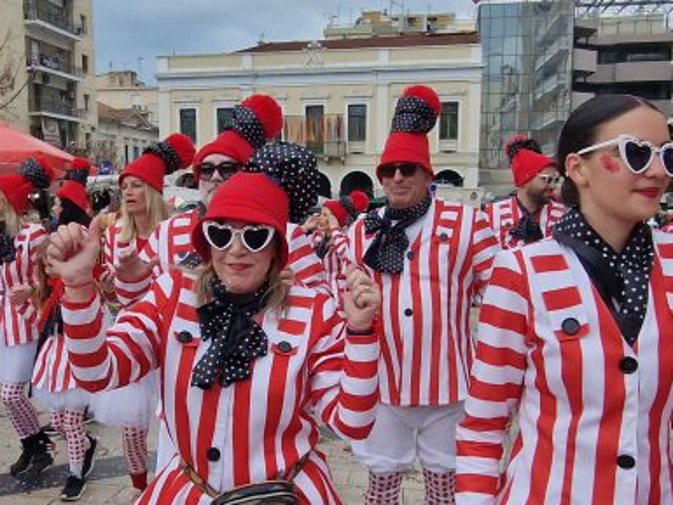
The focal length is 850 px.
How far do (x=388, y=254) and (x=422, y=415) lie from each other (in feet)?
2.72

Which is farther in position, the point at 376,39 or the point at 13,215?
the point at 376,39

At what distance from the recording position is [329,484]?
8.75ft

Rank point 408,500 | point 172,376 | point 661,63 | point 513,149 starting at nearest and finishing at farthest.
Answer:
1. point 172,376
2. point 408,500
3. point 513,149
4. point 661,63

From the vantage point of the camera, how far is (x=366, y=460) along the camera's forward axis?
4.15 m

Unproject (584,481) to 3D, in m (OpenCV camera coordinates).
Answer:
(0.63, 0.58, 2.09)

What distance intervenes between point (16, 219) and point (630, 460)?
5526 millimetres

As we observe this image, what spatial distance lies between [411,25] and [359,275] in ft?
214

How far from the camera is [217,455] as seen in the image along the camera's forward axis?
8.19ft

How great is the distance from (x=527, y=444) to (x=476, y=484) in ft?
0.60

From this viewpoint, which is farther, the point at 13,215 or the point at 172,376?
the point at 13,215

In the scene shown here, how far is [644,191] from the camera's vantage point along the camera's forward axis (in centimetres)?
213

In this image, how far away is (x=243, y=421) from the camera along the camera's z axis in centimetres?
248

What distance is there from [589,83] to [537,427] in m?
66.2

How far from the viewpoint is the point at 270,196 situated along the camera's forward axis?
8.26 feet

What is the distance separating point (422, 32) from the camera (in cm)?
6297

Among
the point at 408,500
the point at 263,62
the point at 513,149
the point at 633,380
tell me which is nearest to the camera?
the point at 633,380

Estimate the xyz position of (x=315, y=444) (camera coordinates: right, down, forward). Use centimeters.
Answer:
(-7, 62, 267)

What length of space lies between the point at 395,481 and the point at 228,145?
2.07 m

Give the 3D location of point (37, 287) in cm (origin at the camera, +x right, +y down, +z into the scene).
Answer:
(-215, 27, 620)

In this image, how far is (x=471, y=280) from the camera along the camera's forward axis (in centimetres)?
433

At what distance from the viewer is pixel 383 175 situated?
4.39m

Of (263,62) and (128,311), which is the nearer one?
(128,311)
